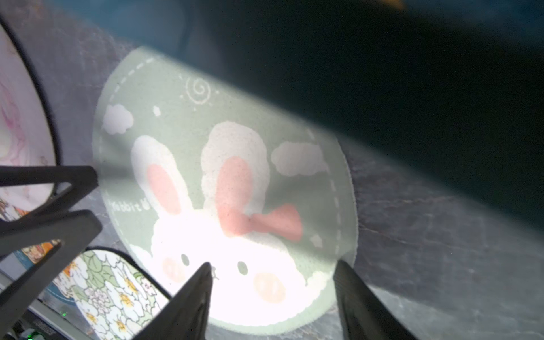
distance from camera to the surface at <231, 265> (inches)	4.7
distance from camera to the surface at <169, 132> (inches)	4.2
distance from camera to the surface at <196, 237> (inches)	4.8
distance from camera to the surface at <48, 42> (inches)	4.7
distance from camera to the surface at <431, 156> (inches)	2.8
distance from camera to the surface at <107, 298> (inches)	7.4
